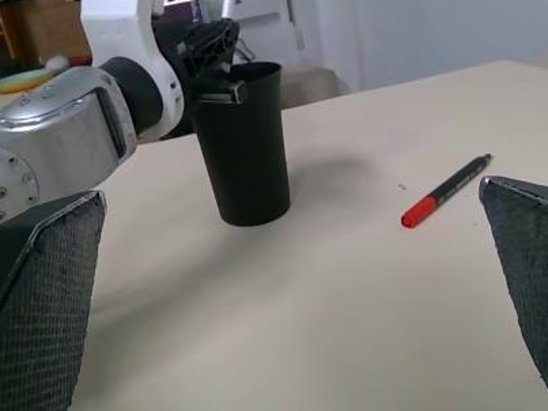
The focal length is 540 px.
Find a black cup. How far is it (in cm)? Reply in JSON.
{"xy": [238, 135], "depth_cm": 38.3}
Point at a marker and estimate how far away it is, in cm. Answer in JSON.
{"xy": [468, 174], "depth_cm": 40.9}
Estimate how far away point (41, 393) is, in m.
0.070
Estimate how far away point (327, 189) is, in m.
0.446
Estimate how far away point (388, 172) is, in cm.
45.3
